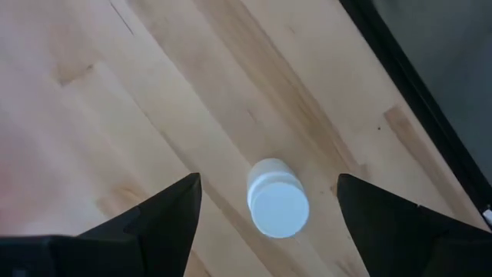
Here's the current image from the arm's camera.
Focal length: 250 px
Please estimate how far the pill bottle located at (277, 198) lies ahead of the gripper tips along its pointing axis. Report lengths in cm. 3.7 cm
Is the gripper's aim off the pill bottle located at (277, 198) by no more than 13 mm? No
